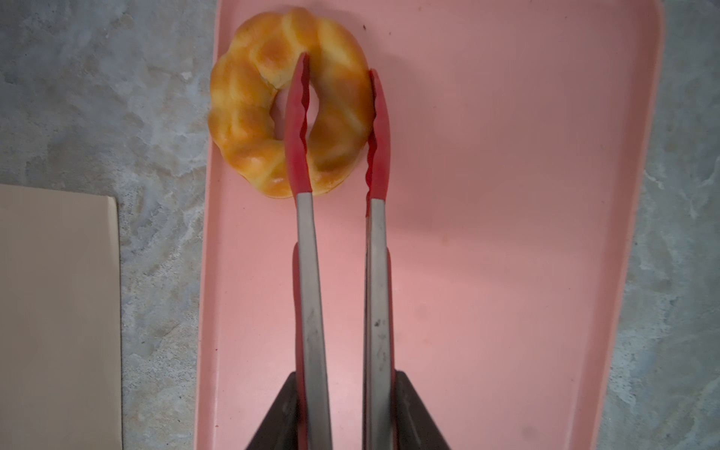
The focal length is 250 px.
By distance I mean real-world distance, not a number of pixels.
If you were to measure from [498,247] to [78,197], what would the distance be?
0.277 m

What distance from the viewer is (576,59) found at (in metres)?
0.157

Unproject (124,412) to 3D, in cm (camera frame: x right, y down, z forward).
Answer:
(-17.8, 12.6, 20.2)

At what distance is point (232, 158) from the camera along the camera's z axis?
0.155m

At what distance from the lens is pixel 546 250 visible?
16.7 centimetres

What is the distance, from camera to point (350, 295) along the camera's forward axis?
0.178 metres

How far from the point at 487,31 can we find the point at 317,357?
0.203m

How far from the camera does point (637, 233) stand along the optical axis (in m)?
0.165

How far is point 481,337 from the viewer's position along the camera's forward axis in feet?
0.570

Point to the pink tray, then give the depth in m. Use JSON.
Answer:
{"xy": [506, 234], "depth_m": 0.168}

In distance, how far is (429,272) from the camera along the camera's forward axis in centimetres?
17.3

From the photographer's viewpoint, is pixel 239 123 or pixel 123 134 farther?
pixel 123 134

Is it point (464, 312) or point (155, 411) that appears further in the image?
point (155, 411)

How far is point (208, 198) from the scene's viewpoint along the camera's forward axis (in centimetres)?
17.3

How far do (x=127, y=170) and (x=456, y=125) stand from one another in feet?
0.780

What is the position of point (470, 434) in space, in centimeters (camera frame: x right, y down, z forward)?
(8.8, 12.7, 17.9)

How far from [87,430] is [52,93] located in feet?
0.752
